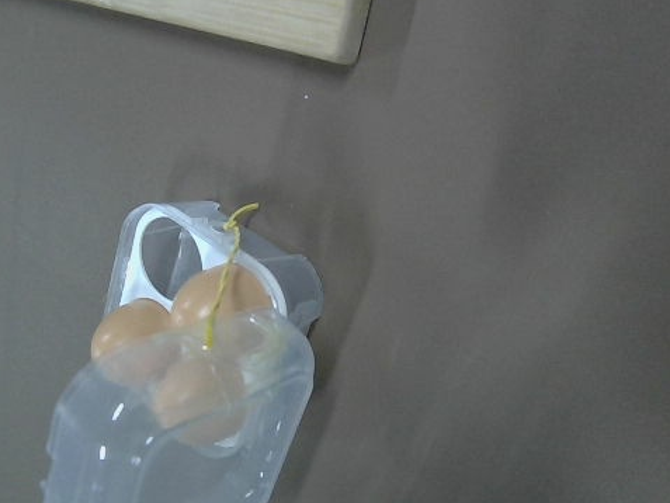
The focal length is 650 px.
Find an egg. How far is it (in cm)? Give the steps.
Location: (193, 389)
Edges: (152, 401), (239, 401)
Size in the image = 239 − 152 = 87 px
Physical size ≈ 2.8 cm
Distance = focal length × physical size / size in the image = 650 × 2.8 / 87 = 20.9 cm
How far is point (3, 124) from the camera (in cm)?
43.9
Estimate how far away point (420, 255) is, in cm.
26.7
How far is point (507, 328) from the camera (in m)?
0.25
